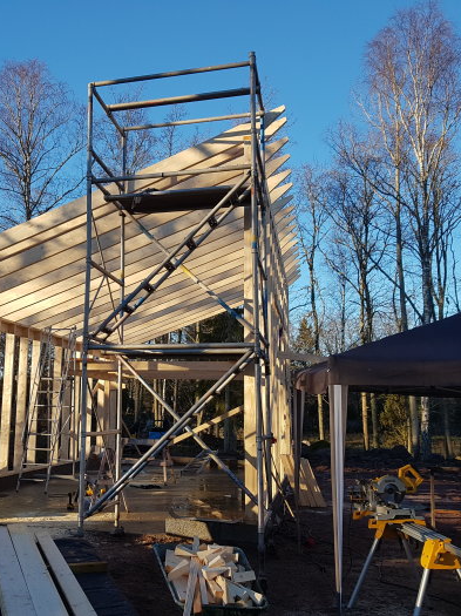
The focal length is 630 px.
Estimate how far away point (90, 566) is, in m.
4.967
